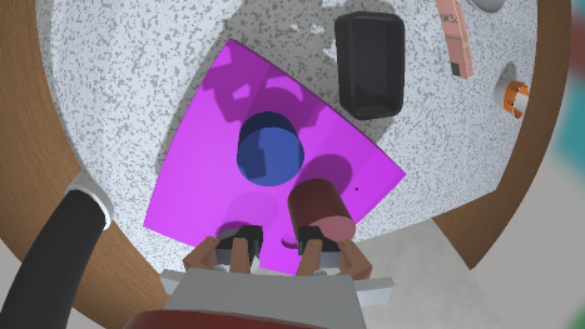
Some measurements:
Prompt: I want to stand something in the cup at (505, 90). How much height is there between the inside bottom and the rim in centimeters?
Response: roughly 4.8 centimetres

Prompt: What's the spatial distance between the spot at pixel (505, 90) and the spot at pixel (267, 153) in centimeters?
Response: roughly 38.9 centimetres

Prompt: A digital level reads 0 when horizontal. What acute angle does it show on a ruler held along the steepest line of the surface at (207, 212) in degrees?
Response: roughly 0 deg

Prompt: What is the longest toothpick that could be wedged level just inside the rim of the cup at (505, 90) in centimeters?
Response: roughly 6.3 centimetres

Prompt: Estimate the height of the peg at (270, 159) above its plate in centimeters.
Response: roughly 3.0 centimetres

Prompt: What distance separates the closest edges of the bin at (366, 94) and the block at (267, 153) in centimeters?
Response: roughly 0.6 centimetres

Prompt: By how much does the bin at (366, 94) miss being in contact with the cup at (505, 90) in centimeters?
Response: roughly 23.2 centimetres

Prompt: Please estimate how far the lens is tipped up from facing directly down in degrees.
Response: roughly 33 deg

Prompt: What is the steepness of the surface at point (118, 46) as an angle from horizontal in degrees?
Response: roughly 0 deg

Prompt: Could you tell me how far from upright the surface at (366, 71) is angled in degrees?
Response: roughly 90 deg

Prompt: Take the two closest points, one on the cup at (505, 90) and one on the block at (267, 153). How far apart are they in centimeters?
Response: roughly 25.2 centimetres

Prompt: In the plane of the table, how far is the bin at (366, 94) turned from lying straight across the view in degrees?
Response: roughly 83 deg

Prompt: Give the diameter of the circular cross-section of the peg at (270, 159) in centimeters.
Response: roughly 4.2 centimetres

